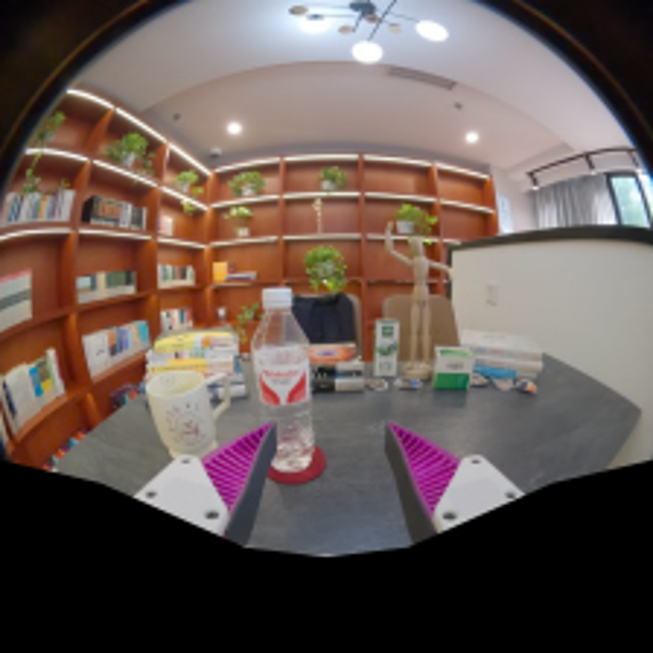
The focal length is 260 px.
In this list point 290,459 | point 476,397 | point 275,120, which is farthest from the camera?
point 275,120

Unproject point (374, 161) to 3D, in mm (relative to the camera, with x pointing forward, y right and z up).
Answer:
(2191, 483, 1680)

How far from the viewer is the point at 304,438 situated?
0.28 m

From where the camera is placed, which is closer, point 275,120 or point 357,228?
point 275,120

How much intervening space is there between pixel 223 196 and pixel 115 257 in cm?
148.1

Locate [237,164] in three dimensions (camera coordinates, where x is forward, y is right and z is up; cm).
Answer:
(212.9, -92.9, 166.4)

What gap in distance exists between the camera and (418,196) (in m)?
2.20

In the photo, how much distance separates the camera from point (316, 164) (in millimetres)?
2300

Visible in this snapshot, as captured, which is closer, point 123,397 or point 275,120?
point 123,397

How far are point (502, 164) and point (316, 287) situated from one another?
2646mm

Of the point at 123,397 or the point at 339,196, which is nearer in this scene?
the point at 123,397

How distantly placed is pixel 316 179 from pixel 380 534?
2.77m

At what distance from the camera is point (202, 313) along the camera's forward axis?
2.50 metres

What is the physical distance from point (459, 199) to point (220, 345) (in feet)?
9.40

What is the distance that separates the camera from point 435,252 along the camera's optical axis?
240.6cm

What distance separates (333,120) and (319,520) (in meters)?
2.52

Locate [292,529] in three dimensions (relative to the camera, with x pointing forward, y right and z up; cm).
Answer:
(19.5, -3.5, -20.8)

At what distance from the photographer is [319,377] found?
1.746ft

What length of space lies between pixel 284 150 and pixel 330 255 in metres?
1.27

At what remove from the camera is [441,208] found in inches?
91.39

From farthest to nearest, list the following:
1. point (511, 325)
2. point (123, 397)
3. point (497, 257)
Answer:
1. point (123, 397)
2. point (497, 257)
3. point (511, 325)

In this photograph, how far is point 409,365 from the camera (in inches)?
23.49

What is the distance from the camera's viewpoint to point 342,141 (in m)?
2.08
